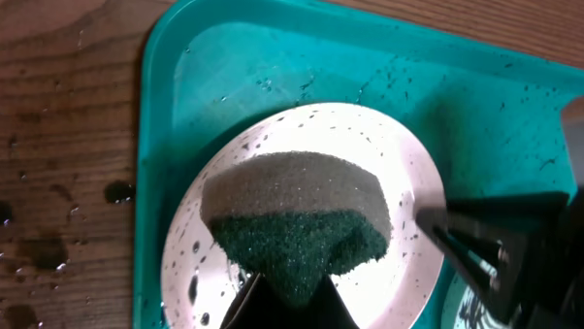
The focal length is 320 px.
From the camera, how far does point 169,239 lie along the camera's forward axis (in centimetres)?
16.8

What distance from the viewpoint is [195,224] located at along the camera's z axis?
0.173 meters

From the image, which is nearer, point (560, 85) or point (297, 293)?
point (297, 293)

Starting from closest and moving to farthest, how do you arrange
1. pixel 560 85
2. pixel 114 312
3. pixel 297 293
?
pixel 297 293
pixel 114 312
pixel 560 85

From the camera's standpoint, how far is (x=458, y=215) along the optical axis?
0.203 meters

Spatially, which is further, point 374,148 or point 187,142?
point 374,148

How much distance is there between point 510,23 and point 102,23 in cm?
27.7

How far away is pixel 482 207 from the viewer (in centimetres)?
20.4

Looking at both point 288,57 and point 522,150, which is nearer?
point 288,57

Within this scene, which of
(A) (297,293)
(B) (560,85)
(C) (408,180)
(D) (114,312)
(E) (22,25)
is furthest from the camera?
(B) (560,85)

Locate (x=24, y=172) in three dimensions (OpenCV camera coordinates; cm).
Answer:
(-12.5, 0.4, 14.6)

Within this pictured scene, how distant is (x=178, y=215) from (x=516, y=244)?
0.176m

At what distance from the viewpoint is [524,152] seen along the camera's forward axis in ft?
0.874

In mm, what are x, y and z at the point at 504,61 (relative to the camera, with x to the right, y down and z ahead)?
(155, -75, 227)

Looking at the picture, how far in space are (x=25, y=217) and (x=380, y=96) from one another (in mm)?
206

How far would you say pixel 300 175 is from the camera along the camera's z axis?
83 mm

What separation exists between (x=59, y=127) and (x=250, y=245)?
130mm

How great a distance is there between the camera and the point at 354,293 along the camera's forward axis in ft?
0.731

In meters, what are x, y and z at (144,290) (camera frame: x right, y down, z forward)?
(-0.077, 0.065, 0.163)

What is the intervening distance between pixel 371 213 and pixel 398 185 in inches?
5.79

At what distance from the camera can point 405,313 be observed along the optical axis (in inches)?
9.13

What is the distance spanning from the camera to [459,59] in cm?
21.7

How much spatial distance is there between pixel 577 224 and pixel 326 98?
146 mm
